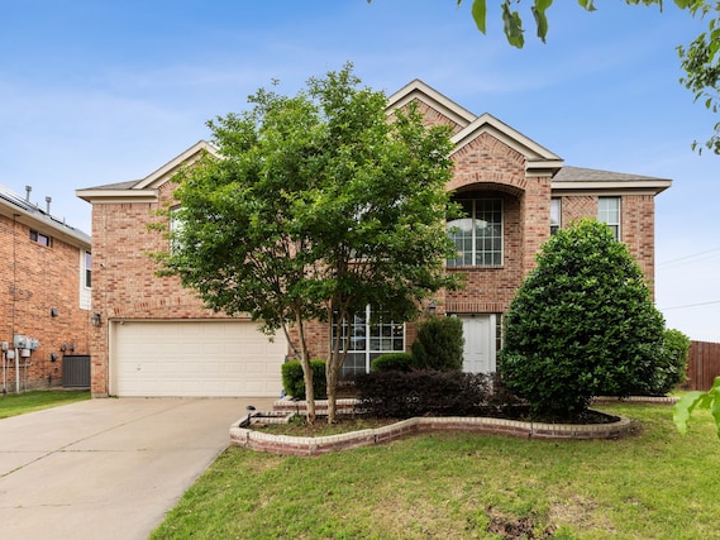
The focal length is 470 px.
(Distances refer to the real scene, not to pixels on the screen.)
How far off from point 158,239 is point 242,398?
5091mm

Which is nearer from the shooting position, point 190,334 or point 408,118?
point 408,118

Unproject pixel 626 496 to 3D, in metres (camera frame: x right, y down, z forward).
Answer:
(2.88, 2.44, 4.99)

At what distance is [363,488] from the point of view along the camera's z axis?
5413mm

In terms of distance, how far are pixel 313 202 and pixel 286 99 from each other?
101 inches

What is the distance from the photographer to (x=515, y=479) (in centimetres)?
548

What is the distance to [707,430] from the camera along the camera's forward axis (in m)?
7.72

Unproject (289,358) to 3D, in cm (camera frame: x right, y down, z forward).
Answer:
(-186, 233, 1255)

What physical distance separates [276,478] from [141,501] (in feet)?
5.10

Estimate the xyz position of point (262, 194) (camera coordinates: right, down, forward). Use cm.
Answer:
(-155, -121, 761)

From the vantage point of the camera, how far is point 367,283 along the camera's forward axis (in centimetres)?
792

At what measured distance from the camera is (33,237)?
17108mm

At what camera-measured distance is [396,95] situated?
13671 mm

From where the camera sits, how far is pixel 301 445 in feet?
22.6

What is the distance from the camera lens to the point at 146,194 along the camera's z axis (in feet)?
44.9

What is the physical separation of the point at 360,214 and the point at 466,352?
6.68 metres

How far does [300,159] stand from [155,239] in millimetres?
7937

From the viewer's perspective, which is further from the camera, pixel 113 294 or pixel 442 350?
pixel 113 294

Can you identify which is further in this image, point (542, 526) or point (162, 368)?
point (162, 368)

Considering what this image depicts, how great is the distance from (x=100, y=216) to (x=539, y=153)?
12297 millimetres

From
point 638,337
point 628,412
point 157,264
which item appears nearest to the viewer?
point 638,337

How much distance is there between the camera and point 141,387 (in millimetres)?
13669

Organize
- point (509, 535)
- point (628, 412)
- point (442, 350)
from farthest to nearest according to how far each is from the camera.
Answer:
point (442, 350) > point (628, 412) > point (509, 535)
